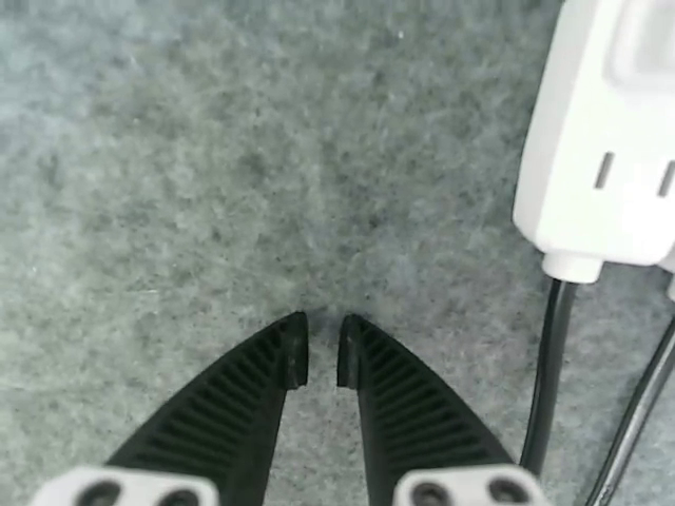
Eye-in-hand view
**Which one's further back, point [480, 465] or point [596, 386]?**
point [596, 386]

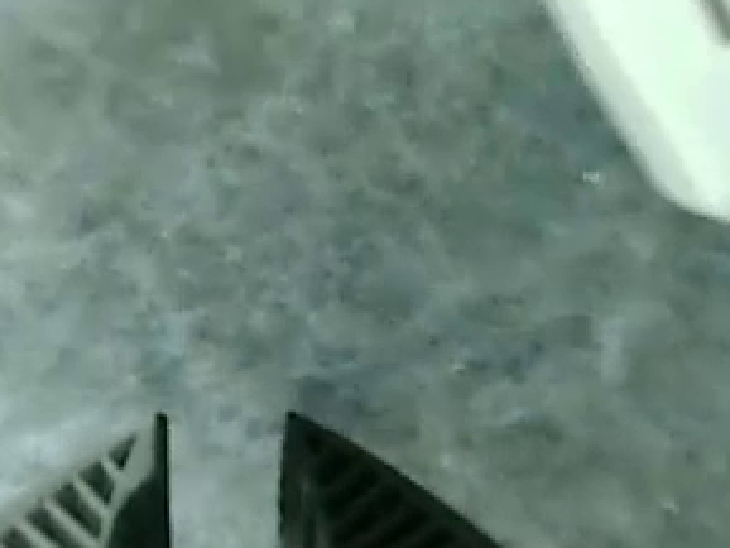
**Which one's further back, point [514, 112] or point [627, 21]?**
point [514, 112]

